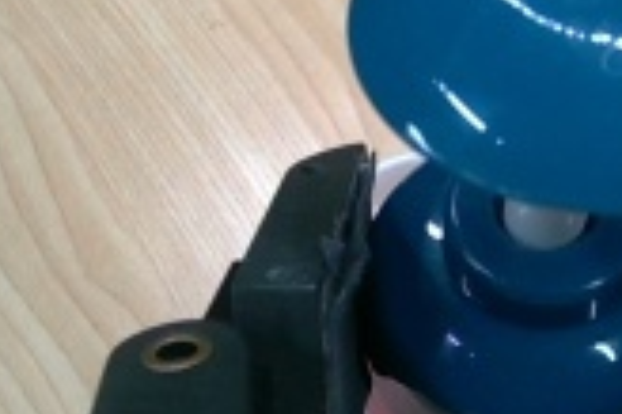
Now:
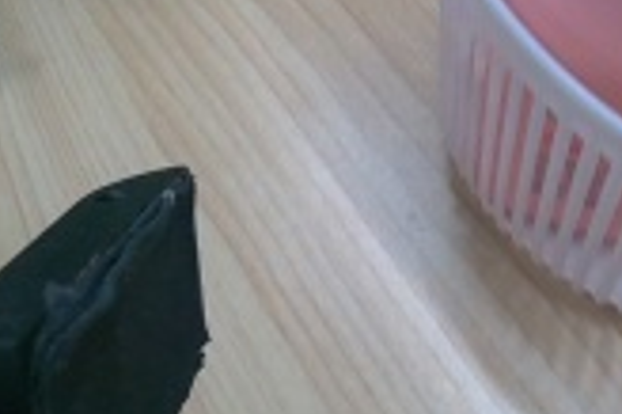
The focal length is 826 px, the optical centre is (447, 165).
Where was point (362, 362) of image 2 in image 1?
out of view
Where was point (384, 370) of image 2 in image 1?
out of view
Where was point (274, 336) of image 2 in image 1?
out of view
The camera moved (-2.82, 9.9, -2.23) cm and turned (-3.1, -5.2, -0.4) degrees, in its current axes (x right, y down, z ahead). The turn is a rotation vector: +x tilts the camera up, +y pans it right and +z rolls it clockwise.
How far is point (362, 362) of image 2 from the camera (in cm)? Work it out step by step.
Same point in image 1: out of view, so can't triangulate
Depth ≈ 21.8 cm
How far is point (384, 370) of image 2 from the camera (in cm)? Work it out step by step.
Same point in image 1: out of view, so can't triangulate
Depth ≈ 21.7 cm
